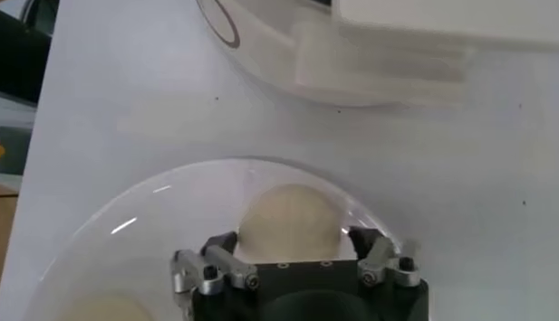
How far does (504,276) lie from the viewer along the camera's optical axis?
256 millimetres

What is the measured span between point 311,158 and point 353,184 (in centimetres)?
4.3

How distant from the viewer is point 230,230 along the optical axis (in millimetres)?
246

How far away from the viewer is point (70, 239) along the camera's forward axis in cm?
24.6

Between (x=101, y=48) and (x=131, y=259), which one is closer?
(x=131, y=259)

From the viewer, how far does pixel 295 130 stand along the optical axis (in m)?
0.268

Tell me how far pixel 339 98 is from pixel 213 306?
0.644 ft

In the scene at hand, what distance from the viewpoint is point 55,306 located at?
232 mm

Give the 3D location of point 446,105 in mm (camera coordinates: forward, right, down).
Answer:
(275, 153, -51)

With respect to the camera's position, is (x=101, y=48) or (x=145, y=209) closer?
(x=145, y=209)

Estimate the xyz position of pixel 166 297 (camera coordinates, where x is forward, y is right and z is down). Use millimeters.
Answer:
(239, -91, 110)

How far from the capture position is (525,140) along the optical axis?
0.274m

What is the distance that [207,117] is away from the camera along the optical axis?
0.876 feet

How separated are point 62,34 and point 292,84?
0.713 feet

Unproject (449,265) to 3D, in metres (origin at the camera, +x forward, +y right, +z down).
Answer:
(0.255, 0.146, 0.090)

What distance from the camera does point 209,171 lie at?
24.1 centimetres

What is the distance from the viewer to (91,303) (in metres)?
0.234

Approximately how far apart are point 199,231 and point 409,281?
163mm

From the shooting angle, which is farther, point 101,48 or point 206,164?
point 101,48

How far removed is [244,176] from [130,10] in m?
0.192

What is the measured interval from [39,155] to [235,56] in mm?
190
